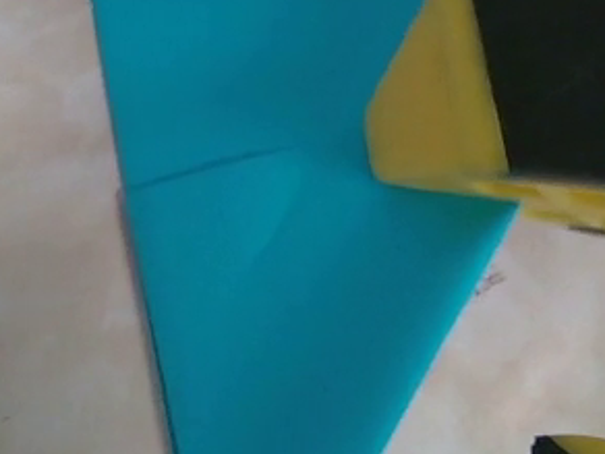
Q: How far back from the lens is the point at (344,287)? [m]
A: about 0.159 metres
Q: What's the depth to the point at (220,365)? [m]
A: about 0.160 metres
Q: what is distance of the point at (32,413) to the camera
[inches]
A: about 5.8 inches
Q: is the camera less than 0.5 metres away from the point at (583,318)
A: yes
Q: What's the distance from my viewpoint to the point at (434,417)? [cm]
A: about 19.3 centimetres
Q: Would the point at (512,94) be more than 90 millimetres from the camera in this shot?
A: yes
